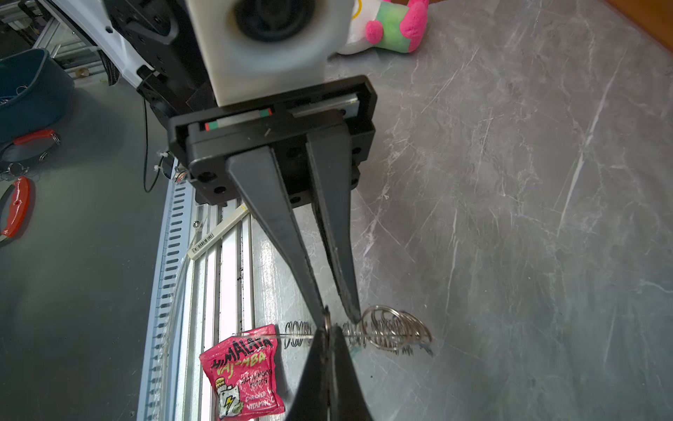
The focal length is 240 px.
For the fingertips to be even with the pink packet at (241,376), the arm must advance 8.4cm.
With respect to the gripper tips, the lateral displacement of the pink packet at (241,376) is 9.3cm left.
